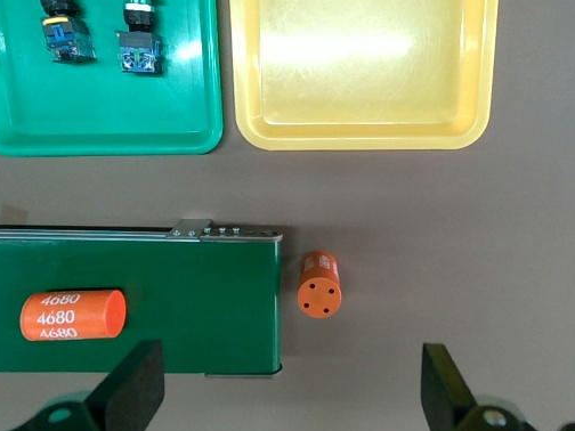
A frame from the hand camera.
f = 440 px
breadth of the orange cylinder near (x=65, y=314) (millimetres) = 46
